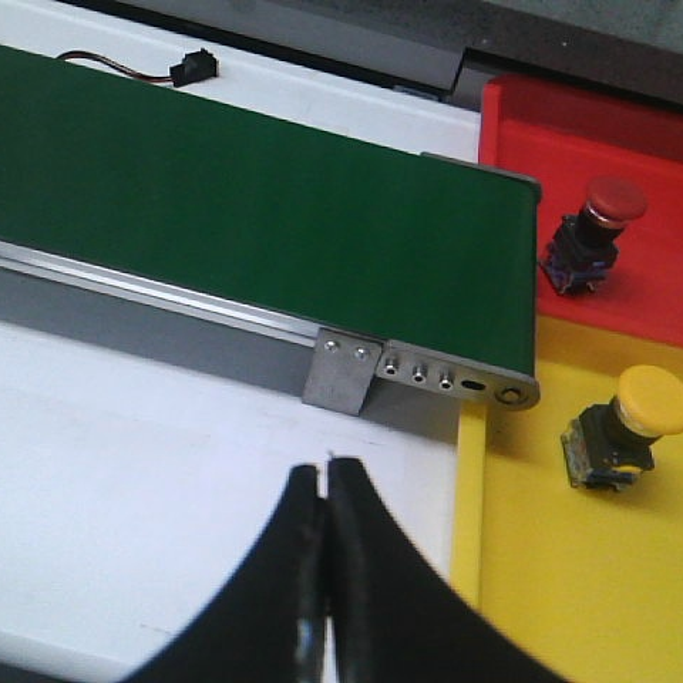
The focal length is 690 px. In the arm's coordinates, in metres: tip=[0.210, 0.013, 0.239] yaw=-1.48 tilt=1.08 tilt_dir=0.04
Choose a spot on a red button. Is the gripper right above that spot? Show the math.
Red button: pixel (595, 226)
Spot straight below the gripper: below the picture
Gap right in the picture ≈ 0.185 m
Gap up in the picture ≈ 0.273 m
Picture right, in the arm's axes = (cos(yaw), sin(yaw)) = (cos(-1.48), sin(-1.48)) = (0.091, -0.996)
Picture up, in the arm's axes = (-sin(yaw), cos(yaw)) = (0.996, 0.091)
Move = gap right × picture right + gap up × picture up = 0.185 × (0.091, -0.996) + 0.273 × (0.996, 0.091) = (0.289, -0.159) m
Target = tip + move = (0.210, 0.013) + (0.289, -0.159) = (0.499, -0.146) m
Length of the move = √(0.289² + (-0.159)²) = 0.330 m
Lined up (within 0.02 m)? 0.330 ≥ 0.02, so no
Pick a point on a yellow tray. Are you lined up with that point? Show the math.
Yellow tray: pixel (666, 599)
Spot straight below the gripper: below the picture
Gap right in the picture ≈ 0.188 m
Gap up in the picture ≈ 0.071 m
Picture right, in the arm's axes = (cos(yaw), sin(yaw)) = (cos(-1.48), sin(-1.48)) = (0.091, -0.996)
Picture up, in the arm's axes = (-sin(yaw), cos(yaw)) = (0.996, 0.091)
Move = gap right × picture right + gap up × picture up = 0.188 × (0.091, -0.996) + 0.071 × (0.996, 0.091) = (0.088, -0.181) m
Target = tip + move = (0.210, 0.013) + (0.088, -0.181) = (0.298, -0.168) m
Length of the move = √(0.088² + (-0.181)²) = 0.201 m
Lined up (within 0.02 m)? 0.201 ≥ 0.02, so no
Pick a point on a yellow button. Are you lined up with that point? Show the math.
Yellow button: pixel (631, 419)
Spot straight below the gripper: below the picture
Gap right in the picture ≈ 0.160 m
Gap up in the picture ≈ 0.130 m
Picture right, in the arm's axes = (cos(yaw), sin(yaw)) = (cos(-1.48), sin(-1.48)) = (0.091, -0.996)
Picture up, in the arm's axes = (-sin(yaw), cos(yaw)) = (0.996, 0.091)
Move = gap right × picture right + gap up × picture up = 0.160 × (0.091, -0.996) + 0.130 × (0.996, 0.091) = (0.144, -0.148) m
Target = tip + move = (0.210, 0.013) + (0.144, -0.148) = (0.354, -0.135) m
Length of the move = √(0.144² + (-0.148)²) = 0.206 m
Lined up (within 0.02 m)? 0.206 ≥ 0.02, so no
